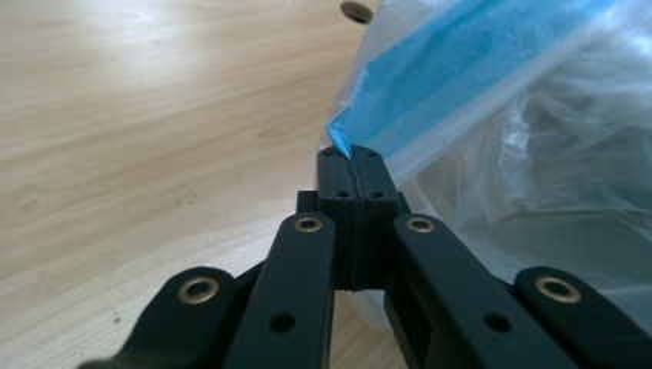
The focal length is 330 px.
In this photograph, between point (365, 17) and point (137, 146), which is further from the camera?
point (365, 17)

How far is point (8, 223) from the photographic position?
0.637 ft

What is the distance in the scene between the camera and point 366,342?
218 millimetres

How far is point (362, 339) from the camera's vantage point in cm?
21.8

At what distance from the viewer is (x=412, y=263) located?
0.067 m

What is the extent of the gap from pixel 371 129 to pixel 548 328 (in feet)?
0.329

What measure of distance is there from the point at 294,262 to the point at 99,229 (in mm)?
196

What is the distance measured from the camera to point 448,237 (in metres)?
0.074

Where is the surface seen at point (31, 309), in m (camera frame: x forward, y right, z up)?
(0.177, -0.157, -0.067)

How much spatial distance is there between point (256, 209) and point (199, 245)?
0.046m

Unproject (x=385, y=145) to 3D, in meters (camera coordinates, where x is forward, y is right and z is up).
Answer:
(0.144, 0.025, 0.017)

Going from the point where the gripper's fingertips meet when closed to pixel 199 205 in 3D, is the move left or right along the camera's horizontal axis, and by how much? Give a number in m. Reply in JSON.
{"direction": "left", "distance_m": 0.094}

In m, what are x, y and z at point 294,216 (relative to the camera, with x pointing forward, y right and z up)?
(0.083, -0.008, -0.008)

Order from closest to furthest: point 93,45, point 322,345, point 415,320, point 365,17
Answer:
point 322,345 < point 415,320 < point 93,45 < point 365,17

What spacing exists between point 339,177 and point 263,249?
0.148 m

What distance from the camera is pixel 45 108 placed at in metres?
0.238

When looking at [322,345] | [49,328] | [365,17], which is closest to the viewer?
[322,345]

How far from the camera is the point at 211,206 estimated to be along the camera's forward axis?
236mm

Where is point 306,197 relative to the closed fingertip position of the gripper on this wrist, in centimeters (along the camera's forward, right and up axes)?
(-0.8, -1.0, -0.9)

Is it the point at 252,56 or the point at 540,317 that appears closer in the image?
the point at 540,317

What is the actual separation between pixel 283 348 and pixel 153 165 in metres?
0.229

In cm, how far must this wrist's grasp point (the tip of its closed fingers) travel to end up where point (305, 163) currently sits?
17.4

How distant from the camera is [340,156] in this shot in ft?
0.386

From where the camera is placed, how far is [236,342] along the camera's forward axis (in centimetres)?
4.8

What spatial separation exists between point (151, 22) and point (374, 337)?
1.106 feet

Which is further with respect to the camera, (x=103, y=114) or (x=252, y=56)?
(x=252, y=56)

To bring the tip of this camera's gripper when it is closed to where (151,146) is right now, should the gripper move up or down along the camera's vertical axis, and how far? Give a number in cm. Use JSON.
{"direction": "up", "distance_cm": 2.3}
